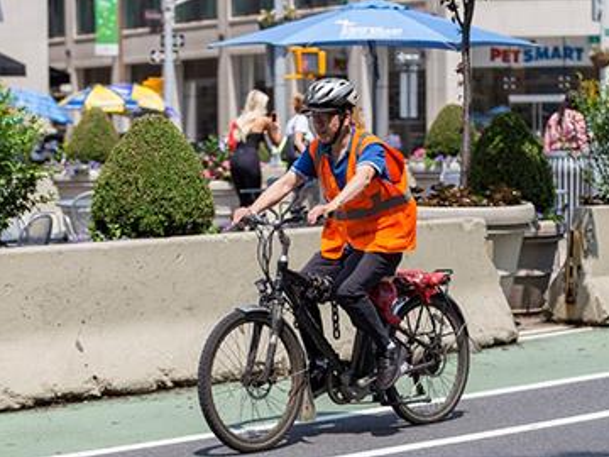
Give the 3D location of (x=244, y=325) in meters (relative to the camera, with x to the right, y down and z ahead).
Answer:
(-0.29, 0.47, 8.91)

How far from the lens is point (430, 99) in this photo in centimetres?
5369

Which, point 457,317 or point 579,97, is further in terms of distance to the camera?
point 579,97

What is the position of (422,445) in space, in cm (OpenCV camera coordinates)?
(58, 107, 917)

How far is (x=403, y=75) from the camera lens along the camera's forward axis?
54.9 meters

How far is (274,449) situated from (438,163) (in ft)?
65.7

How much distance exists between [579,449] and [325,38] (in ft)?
38.3

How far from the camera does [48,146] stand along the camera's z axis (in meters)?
30.9

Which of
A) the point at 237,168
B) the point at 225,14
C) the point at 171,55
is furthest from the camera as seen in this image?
the point at 225,14

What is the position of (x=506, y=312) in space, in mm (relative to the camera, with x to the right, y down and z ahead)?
(1432, 594, 13140)

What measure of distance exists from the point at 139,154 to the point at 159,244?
1094 mm

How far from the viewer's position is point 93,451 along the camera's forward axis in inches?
363

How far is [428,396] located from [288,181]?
1.44 metres

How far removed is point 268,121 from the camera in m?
20.0

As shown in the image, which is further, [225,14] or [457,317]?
[225,14]

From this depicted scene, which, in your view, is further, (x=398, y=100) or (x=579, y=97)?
(x=398, y=100)

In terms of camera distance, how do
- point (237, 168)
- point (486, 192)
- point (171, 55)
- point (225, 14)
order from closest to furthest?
1. point (486, 192)
2. point (237, 168)
3. point (171, 55)
4. point (225, 14)

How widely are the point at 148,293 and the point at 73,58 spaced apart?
213ft

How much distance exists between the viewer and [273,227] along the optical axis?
8.98 metres

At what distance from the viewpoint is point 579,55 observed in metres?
54.4

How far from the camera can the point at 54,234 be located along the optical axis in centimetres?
1625

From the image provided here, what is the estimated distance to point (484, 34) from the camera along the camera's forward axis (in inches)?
841

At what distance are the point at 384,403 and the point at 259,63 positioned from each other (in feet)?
176
